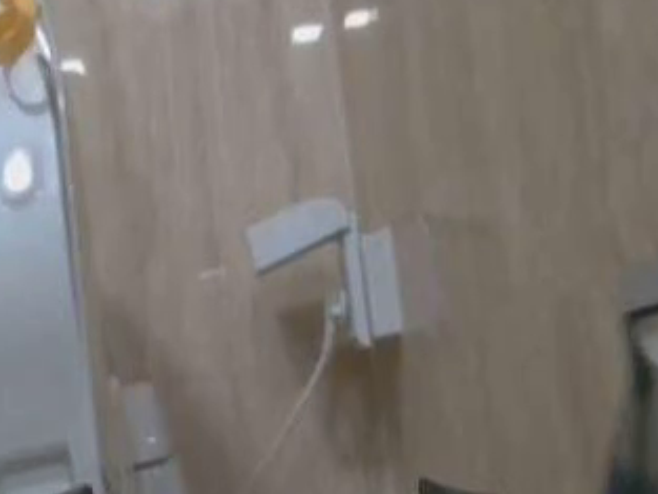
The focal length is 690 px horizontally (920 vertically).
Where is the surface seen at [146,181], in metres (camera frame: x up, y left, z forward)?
(0.065, 0.241, 0.880)

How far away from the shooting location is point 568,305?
389 mm

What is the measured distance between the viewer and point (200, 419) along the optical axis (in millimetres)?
853

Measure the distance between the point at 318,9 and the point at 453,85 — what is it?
0.450 meters

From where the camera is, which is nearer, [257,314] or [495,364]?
[495,364]

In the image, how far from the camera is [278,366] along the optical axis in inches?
34.47

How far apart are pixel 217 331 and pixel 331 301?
6.69 inches

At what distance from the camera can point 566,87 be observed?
374 mm

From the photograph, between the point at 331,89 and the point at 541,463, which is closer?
the point at 541,463

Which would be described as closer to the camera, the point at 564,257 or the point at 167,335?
the point at 564,257

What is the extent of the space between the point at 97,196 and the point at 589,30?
2.192 ft

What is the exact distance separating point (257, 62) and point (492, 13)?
20.32 inches

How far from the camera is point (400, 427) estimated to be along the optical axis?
777 mm

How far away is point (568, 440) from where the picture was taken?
1.311 feet

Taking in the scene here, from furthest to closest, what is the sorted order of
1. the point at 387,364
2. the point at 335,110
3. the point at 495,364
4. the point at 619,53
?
the point at 335,110 > the point at 387,364 > the point at 495,364 > the point at 619,53

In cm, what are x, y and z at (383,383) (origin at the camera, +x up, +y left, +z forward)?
(-12.3, -6.2, 83.2)

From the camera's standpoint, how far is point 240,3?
92.6 centimetres

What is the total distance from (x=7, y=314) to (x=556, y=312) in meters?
0.363

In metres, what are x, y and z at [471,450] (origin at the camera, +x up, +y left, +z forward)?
(-0.120, -0.110, 0.553)

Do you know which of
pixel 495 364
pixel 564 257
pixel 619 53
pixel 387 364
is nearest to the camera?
pixel 619 53

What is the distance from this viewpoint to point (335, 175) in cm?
91.1

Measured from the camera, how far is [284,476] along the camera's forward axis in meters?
0.849

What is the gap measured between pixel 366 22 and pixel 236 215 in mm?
260
